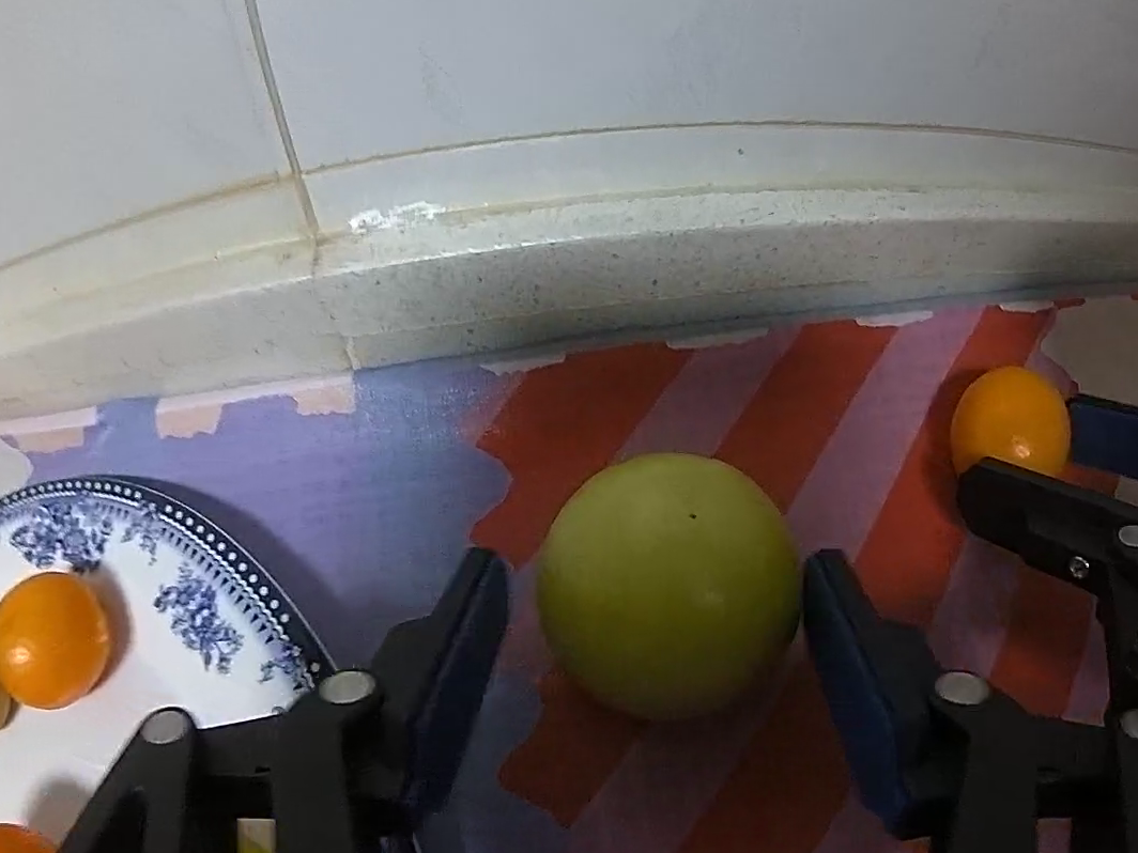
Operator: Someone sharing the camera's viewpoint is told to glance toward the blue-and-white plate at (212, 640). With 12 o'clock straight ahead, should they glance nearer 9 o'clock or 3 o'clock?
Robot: 9 o'clock
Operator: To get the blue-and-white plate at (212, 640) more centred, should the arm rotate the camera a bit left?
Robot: yes
